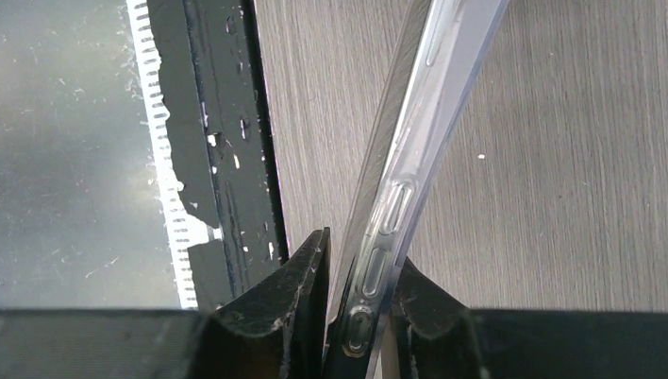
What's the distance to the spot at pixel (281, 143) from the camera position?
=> 39.7 centimeters
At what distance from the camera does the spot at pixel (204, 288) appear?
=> 44.2 centimeters
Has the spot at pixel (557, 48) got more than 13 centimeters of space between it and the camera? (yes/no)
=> yes
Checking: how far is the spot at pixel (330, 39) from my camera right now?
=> 36.9 centimeters
